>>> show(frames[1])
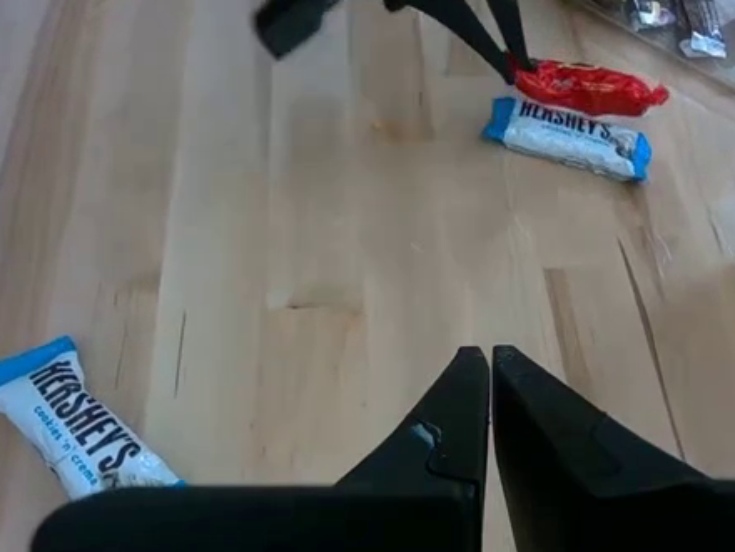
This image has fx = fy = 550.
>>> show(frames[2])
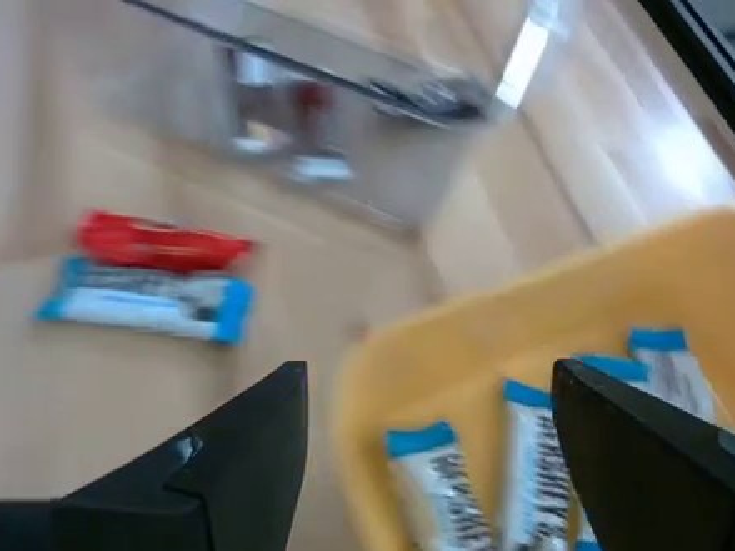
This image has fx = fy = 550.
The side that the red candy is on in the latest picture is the left.
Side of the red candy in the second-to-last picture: right.
